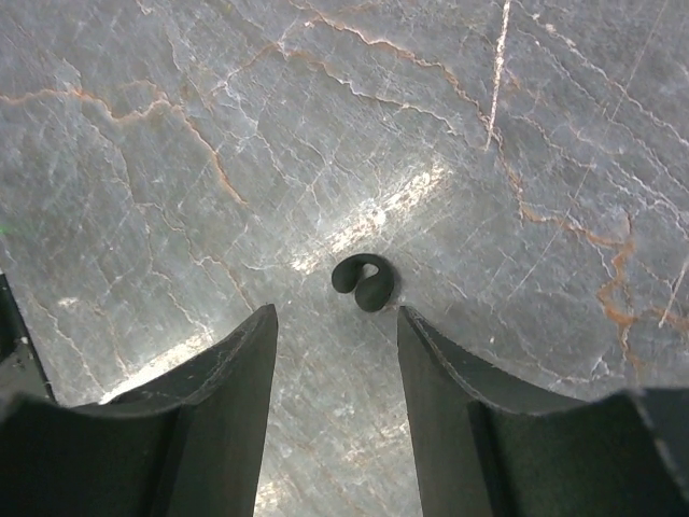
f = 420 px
Q: Tell me the distance from the camera to the grey tabletop at x=163, y=129. Measure in cm.
A: about 22.7 centimeters
Q: Work out how far the spot at x=171, y=352 is from the camera's viewpoint. Measure in cm.
A: about 22.9 centimeters
Q: Depth to the spot at x=191, y=367, please. Measure in cm.
A: about 9.3 centimeters
Q: Give me the depth of the spot at x=526, y=41. Measure in cm.
A: about 16.1 centimeters
Q: Could you estimate how far the spot at x=498, y=97 is from the camera? Measure in cm.
A: about 16.5 centimeters
Q: Need depth of the spot at x=254, y=58 from the camera. Measure in cm.
A: about 20.5 centimeters
